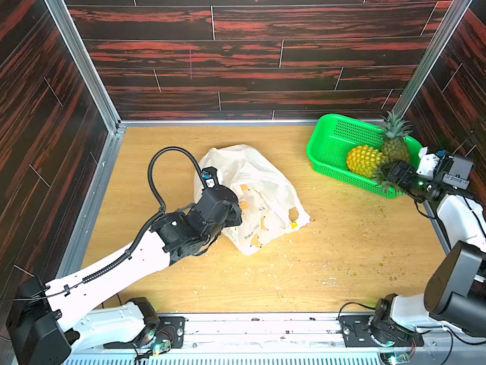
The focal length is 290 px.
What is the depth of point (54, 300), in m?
0.412
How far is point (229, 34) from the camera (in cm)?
94.2
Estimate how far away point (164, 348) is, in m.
0.707
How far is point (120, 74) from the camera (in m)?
1.070
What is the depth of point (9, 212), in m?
0.706
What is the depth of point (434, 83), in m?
1.005
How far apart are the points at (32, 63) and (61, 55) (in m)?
0.142
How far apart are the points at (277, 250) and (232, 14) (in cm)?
73.4
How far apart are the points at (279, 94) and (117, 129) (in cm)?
69.6
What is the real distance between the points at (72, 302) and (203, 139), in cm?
82.1
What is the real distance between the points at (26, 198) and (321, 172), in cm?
89.9
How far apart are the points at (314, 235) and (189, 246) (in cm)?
52.6
